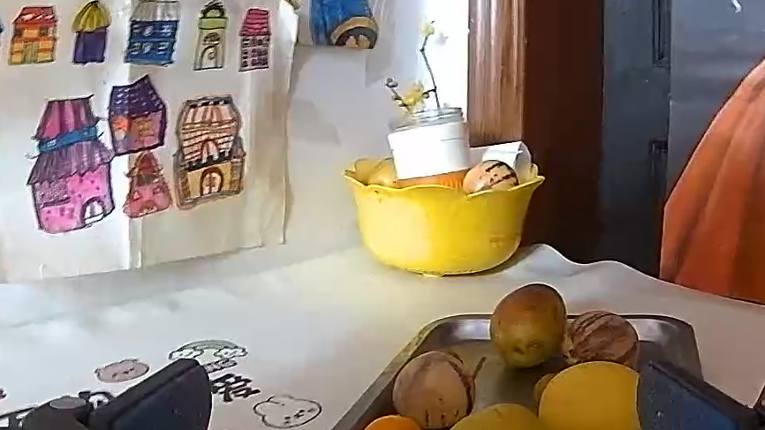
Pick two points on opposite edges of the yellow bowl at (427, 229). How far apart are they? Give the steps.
True size: about 16.3 cm
Edge pixels: (358, 215), (523, 222)
Size in pixels = sqrt((523 - 358)^2 + (222 - 215)^2) = 165 px
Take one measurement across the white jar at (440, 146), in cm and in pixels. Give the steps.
True size: about 7.7 cm
Edge pixels: (391, 149), (468, 145)
Size in pixels = sqrt((468 - 391)^2 + (149 - 145)^2) = 77 px
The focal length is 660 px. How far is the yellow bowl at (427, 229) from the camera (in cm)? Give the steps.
Distance = focal length * true size / size in pixels = 660 * 16.3 / 165 = 65.2 cm
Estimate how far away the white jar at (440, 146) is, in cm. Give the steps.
Distance = focal length * true size / size in pixels = 660 * 7.7 / 77 = 66.0 cm
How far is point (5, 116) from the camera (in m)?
0.441
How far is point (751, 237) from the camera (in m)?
0.808
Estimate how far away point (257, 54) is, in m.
0.622
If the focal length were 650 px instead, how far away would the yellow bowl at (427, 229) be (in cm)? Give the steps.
Distance = focal length * true size / size in pixels = 650 * 16.3 / 165 = 64.2 cm
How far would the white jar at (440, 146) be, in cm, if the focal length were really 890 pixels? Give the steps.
Distance = focal length * true size / size in pixels = 890 * 7.7 / 77 = 89.0 cm
